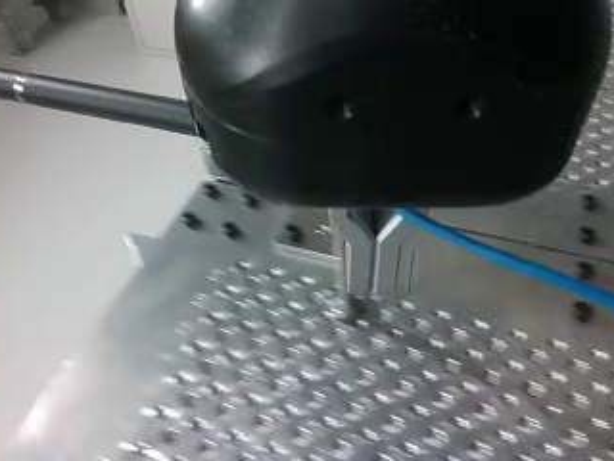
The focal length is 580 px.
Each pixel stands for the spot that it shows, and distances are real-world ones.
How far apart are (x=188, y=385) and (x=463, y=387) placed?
0.141 meters

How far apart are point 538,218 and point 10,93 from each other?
50.7 cm

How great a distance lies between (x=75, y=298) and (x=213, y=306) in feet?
3.521

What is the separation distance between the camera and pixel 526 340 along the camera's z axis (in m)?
0.307

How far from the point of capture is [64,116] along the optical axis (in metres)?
1.783

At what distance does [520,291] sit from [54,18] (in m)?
2.240

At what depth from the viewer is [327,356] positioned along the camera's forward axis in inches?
12.21

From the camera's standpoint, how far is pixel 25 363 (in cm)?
119.5

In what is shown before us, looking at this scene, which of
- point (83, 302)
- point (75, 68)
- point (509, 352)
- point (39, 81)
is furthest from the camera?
point (75, 68)

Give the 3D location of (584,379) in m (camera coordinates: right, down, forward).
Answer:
(0.139, 0.075, 0.288)

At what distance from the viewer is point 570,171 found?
0.395 metres

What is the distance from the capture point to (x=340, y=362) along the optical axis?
1.008 feet

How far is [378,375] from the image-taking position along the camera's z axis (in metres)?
0.299

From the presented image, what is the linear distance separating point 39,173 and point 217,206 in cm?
138.3

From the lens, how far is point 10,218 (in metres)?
1.500

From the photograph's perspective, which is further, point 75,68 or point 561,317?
point 75,68

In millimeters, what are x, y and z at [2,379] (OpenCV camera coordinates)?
(-603, 296, 1177)

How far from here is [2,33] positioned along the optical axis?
2.137 m

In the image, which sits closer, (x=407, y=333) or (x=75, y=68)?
(x=407, y=333)

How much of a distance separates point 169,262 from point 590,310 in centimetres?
24.7

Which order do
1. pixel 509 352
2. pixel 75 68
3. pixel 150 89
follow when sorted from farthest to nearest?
pixel 75 68 → pixel 150 89 → pixel 509 352

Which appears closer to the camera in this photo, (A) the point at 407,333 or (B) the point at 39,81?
(A) the point at 407,333

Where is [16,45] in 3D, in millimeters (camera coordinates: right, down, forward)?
(-977, -623, 2018)
